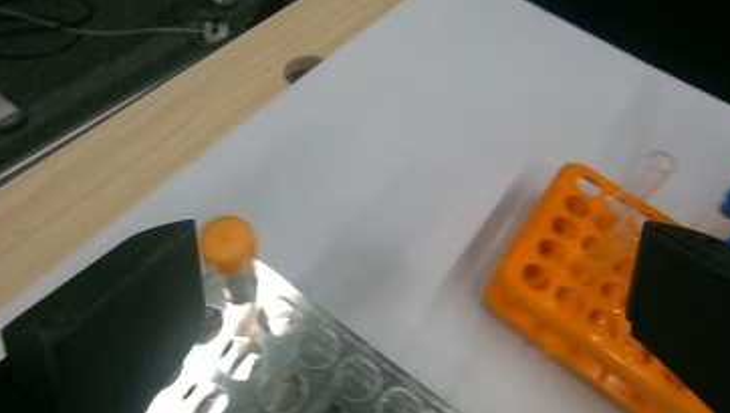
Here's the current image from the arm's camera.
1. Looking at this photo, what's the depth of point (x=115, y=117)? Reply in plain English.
The camera sees point (x=115, y=117) at a depth of 37.0 cm.
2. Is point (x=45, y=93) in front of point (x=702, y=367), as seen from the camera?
No
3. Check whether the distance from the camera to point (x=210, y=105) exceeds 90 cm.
No
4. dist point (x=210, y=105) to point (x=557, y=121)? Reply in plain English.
The vector from point (x=210, y=105) to point (x=557, y=121) has a length of 31.6 cm.
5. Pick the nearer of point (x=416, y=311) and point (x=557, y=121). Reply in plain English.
Checking point (x=416, y=311) against point (x=557, y=121), the one with less depth is point (x=416, y=311).
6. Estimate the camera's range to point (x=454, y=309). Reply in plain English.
The depth at point (x=454, y=309) is 29.4 cm.
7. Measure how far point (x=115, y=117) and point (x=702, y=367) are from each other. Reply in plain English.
Point (x=702, y=367) lies at a distance from point (x=115, y=117) of about 41.2 cm.
